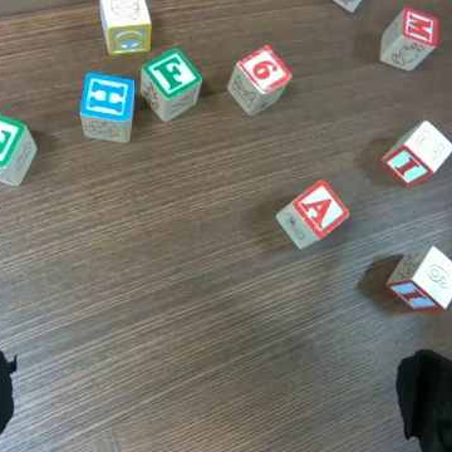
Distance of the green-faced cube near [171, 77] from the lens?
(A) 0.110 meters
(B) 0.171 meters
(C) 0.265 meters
C
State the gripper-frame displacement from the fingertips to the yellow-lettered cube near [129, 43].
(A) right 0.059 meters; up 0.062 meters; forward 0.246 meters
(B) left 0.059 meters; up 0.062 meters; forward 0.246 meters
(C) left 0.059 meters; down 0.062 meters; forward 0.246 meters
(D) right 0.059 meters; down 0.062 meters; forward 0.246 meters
B
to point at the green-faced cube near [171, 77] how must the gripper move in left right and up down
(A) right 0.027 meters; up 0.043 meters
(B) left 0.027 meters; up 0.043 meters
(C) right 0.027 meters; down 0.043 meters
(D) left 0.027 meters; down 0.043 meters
B
